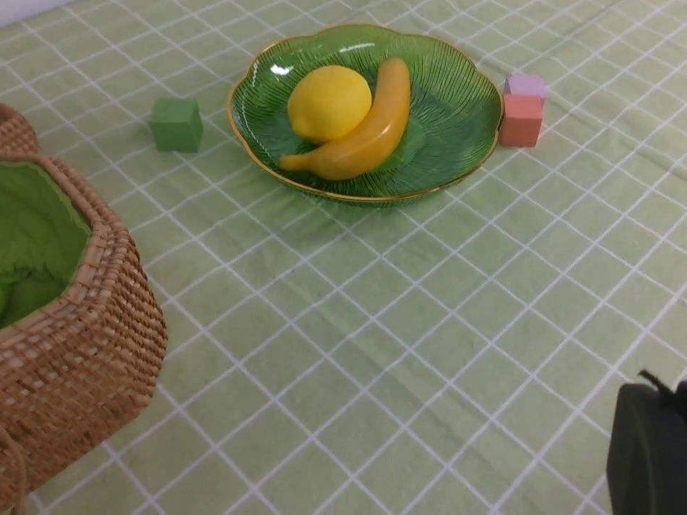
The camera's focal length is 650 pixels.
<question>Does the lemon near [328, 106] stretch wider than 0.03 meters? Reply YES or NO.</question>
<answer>YES</answer>
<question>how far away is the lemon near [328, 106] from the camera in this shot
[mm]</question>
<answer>557 millimeters</answer>
